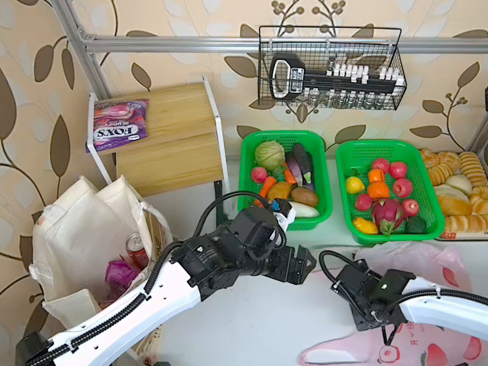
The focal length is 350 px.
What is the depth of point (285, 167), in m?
1.146
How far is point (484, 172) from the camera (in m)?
1.148
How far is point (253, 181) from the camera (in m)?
1.129
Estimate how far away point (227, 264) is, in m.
0.506
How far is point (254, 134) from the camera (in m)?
1.167
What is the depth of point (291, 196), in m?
1.064
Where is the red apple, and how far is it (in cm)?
(403, 188), 106.9 cm
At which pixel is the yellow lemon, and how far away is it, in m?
(354, 185), 1.091 m
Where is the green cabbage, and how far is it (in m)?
(270, 153), 1.117 m
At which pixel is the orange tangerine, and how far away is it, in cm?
(378, 189), 106.2 cm
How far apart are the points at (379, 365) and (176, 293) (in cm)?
53.7
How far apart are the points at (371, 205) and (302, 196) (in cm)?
20.7
